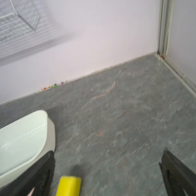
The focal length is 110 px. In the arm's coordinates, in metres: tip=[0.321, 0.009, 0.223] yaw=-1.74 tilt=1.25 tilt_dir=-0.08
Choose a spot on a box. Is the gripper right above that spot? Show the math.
Box: at (51, 132)
Where the gripper would land: (129, 190)
Gap right in the picture ≈ -0.222 m
Gap up in the picture ≈ 0.131 m
Picture right, in the arm's axes = (cos(yaw), sin(yaw)) = (cos(-1.74), sin(-1.74)) = (-0.168, -0.986)
Picture up, in the arm's axes = (-sin(yaw), cos(yaw)) = (0.986, -0.168)
Move = gap right × picture right + gap up × picture up = -0.222 × (-0.168, -0.986) + 0.131 × (0.986, -0.168) = (0.166, 0.197) m
New position = tip + move = (0.321, 0.009) + (0.166, 0.197) = (0.487, 0.206) m
Distance to move = √(0.166² + 0.197²) = 0.258 m
Lined up (within 0.02 m)? 0.258 ≥ 0.02, so no
